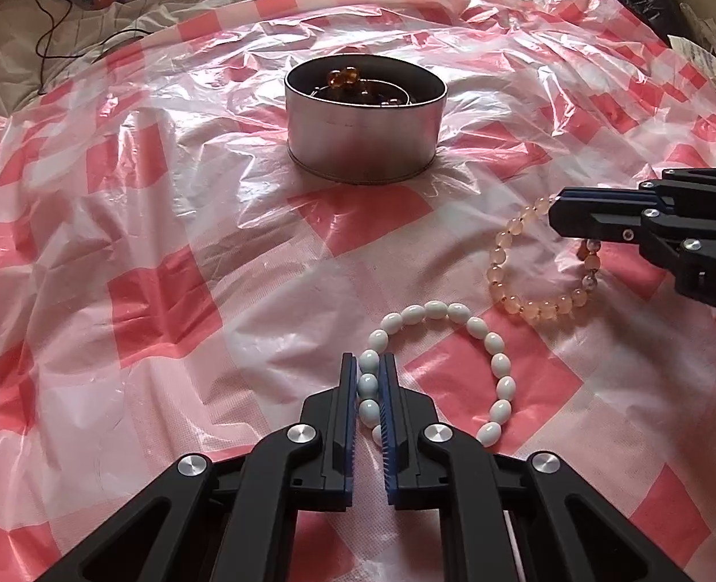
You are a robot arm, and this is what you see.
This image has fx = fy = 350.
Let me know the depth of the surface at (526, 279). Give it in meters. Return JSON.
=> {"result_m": 0.153}
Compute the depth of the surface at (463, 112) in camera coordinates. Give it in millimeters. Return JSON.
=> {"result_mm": 232}
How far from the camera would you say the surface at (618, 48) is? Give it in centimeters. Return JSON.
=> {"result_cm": 39.1}
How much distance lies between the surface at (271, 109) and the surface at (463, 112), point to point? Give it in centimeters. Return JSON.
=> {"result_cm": 14.4}
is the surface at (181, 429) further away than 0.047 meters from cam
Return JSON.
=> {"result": true}
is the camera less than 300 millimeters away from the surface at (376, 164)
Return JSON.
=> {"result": true}
